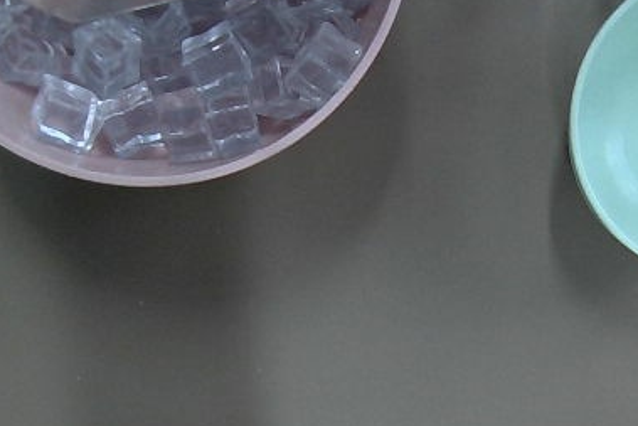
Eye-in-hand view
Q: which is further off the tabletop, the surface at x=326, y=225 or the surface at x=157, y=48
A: It's the surface at x=157, y=48.
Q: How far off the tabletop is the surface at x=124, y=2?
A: It's 7.3 centimetres up.
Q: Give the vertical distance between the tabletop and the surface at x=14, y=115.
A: It's 6.6 centimetres up.
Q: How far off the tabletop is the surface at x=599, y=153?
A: It's 1.7 centimetres up.
